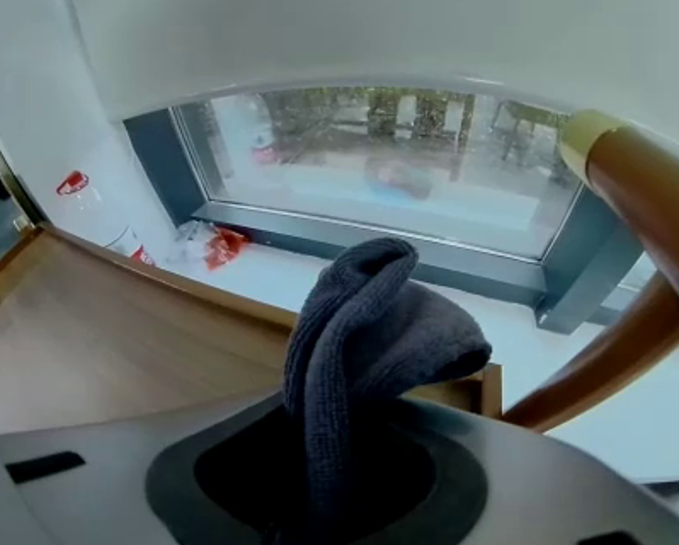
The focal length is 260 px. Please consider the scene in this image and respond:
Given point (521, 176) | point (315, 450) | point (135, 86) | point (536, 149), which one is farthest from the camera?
point (521, 176)

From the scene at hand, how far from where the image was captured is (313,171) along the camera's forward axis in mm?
592

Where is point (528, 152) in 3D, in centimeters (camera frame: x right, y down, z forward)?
(33.8, -20.9, 37.4)

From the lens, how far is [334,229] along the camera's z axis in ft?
1.844

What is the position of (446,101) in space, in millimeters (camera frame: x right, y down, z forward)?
(187, -290, 372)

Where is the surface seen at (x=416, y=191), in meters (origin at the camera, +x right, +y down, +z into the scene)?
(0.167, -0.174, 0.530)

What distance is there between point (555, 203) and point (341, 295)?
53.0cm

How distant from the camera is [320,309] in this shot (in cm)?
8.7

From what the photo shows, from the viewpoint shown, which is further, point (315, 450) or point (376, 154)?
point (376, 154)

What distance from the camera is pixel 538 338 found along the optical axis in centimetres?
39.9

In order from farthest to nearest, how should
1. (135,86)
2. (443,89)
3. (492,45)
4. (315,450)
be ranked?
1. (135,86)
2. (443,89)
3. (492,45)
4. (315,450)

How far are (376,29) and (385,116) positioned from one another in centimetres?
28.7

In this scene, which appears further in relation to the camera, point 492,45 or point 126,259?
point 126,259

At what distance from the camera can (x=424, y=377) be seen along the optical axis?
0.250 ft

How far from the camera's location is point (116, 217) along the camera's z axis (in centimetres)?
45.6

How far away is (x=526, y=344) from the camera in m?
0.396

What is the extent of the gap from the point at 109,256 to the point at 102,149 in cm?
40.5

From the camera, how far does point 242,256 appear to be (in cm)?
59.7

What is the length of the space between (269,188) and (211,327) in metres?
0.578

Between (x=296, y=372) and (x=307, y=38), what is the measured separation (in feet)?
0.933

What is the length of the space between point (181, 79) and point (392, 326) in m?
0.411

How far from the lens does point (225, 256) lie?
589mm
